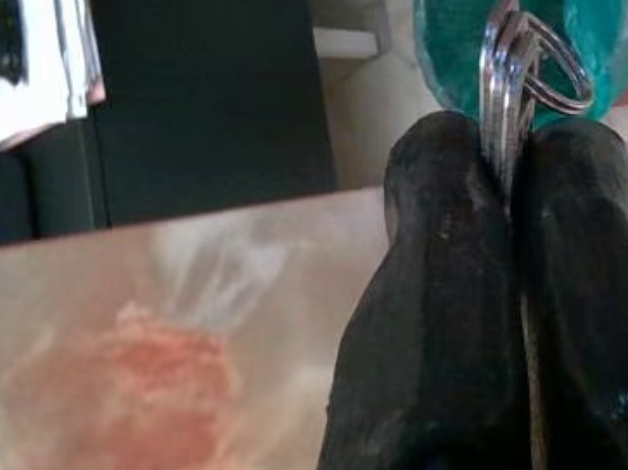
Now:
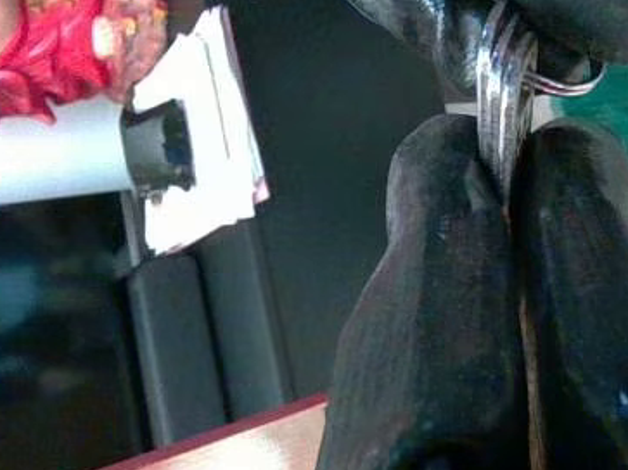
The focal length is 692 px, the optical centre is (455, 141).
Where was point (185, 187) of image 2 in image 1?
[14, 80]
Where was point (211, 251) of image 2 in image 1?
[41, 154]
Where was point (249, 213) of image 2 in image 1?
[82, 113]
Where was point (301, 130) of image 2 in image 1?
[151, 32]
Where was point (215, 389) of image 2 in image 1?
hidden
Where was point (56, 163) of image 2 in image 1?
out of view
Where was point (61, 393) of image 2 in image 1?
out of view
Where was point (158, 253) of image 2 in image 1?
out of view
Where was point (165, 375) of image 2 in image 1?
out of view
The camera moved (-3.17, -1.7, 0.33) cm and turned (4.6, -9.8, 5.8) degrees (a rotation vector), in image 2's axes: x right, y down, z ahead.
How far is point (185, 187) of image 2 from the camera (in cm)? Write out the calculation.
Same point in image 1: (14, 80)
Lens distortion: too large to triangulate
Estimated depth ≈ 82.9 cm
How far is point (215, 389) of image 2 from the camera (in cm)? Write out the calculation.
Same point in image 1: hidden, so can't triangulate
Estimated depth ≈ 85.9 cm
